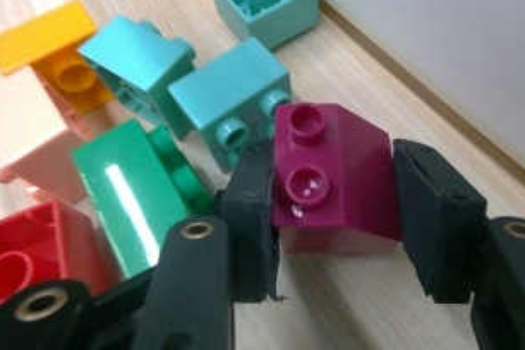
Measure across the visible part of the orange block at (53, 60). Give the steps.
Physical span ≈ 3.2 cm
Edge pixels: (35, 19), (74, 107)
Apparent span = √((74 − 35)² + (107 − 19)²) = 96 px
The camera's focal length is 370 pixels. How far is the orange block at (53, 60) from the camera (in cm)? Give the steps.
Distance = focal length × physical span / apparent span = 370 × 3.2 / 96 = 12.3 cm
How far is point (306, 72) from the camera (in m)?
0.149
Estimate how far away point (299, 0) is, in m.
0.139
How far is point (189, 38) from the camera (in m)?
0.161
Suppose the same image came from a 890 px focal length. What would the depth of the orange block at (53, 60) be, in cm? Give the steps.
Distance = focal length × physical span / apparent span = 890 × 3.2 / 96 = 29.7 cm
